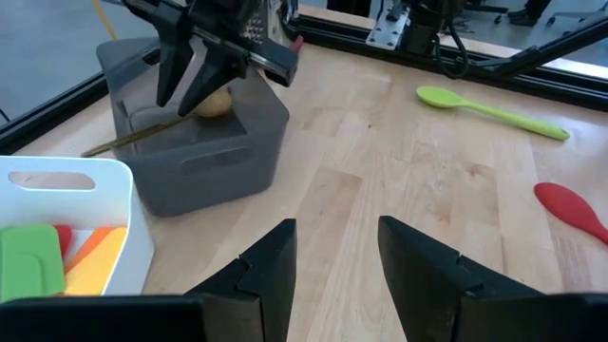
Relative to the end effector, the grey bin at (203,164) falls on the left.
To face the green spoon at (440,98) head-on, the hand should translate 0.175 m to the right and 0.010 m up.
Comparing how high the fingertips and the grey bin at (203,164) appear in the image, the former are lower.
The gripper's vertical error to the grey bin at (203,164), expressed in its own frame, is 0.022 m down.
